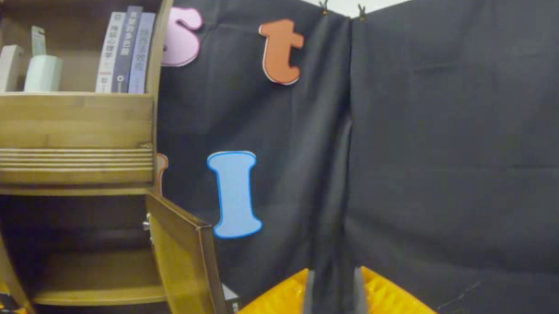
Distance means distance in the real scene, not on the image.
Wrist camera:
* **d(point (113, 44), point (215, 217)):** 614 mm
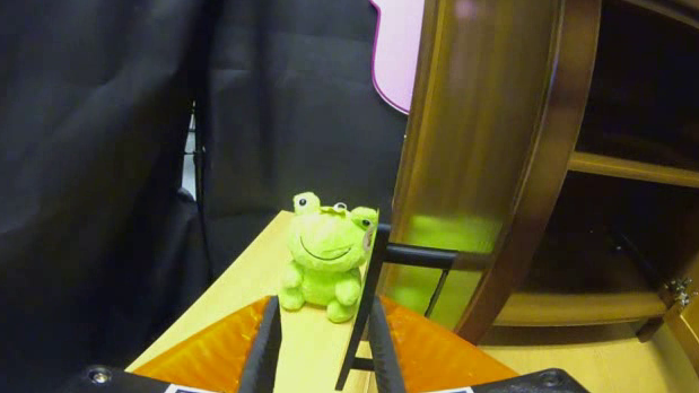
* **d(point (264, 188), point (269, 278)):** 276 mm
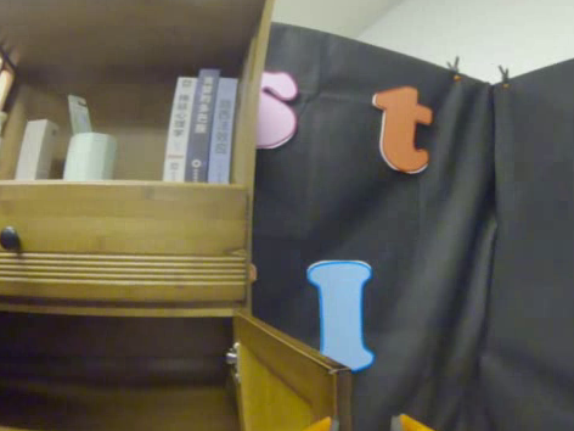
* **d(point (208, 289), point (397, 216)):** 680 mm
